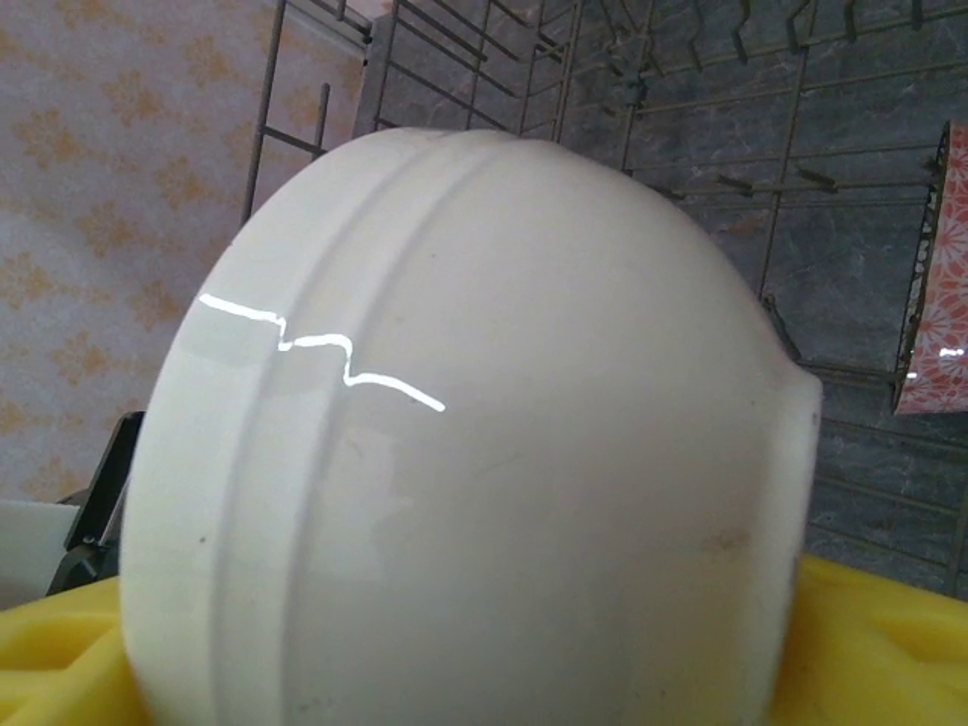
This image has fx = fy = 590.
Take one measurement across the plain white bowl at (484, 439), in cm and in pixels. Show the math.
Actual span ~ 7.0 cm
Opposite edges: (142, 427), (819, 427)
Span in the image = 819 - 142 = 677 px
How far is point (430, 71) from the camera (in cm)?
63.1
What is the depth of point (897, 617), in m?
0.070
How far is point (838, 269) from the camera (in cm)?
34.1
